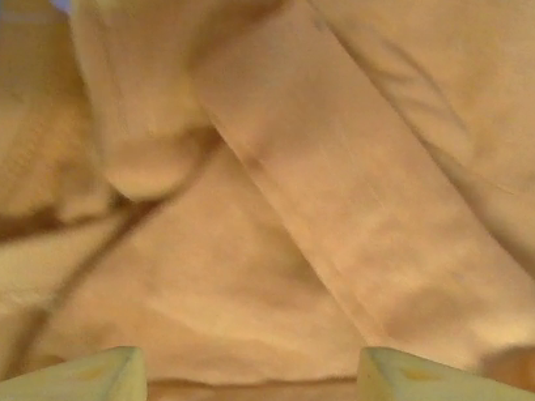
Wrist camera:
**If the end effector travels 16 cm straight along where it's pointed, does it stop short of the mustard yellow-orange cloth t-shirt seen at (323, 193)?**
No

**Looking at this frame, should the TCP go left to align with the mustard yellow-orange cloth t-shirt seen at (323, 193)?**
No

